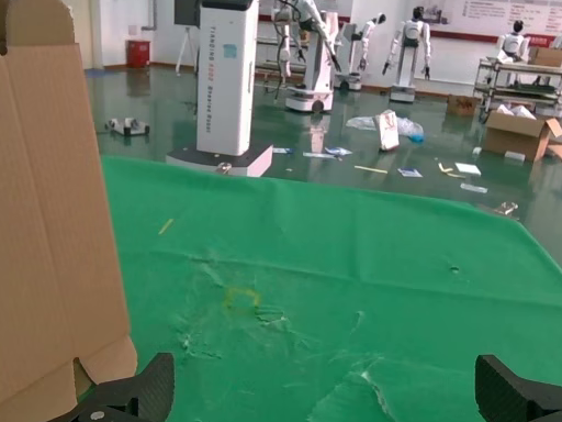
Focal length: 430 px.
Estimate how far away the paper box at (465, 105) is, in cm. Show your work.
Actual span ~ 37.1 cm
Edge pixels: (448, 104), (476, 107)
Apparent span = sqrt((476 - 448)**2 + (107 - 104)**2) = 28 px
Distance = focal length * actual span / apparent span = 430 * 37.1 / 28 = 569.8 cm
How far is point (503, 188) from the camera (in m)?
3.322
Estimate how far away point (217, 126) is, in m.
2.568
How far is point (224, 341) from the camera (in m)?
0.406
